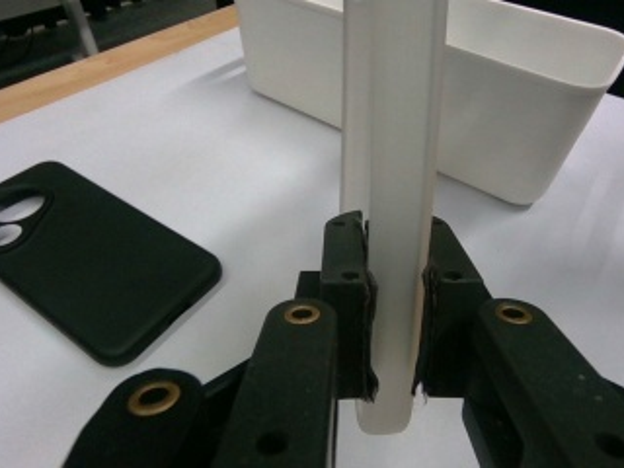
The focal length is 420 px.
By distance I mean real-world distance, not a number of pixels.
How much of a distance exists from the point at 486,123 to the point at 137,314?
22.5cm

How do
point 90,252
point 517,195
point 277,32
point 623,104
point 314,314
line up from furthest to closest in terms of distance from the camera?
point 623,104 > point 277,32 > point 517,195 > point 90,252 > point 314,314

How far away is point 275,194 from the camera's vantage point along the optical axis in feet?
0.957

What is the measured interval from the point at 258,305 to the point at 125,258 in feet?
0.257

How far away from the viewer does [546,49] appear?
0.969 feet

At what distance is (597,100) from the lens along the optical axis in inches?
8.37

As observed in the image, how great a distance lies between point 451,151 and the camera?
28.3cm

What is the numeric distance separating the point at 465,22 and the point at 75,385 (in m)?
0.346

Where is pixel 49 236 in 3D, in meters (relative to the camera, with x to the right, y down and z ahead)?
(-0.148, 0.002, 0.249)

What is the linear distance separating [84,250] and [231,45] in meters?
0.298

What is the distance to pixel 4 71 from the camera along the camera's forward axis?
1664mm

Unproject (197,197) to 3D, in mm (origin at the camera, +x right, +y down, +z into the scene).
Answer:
(-76, -24, 288)

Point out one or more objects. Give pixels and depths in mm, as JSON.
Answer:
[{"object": "case", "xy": [392, 147], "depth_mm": 70}]

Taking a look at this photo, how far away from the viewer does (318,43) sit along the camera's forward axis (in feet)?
0.975

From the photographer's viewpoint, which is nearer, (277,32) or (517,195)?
(517,195)

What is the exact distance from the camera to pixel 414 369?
0.273 ft

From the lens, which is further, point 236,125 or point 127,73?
point 127,73

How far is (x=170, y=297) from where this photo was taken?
0.223 m
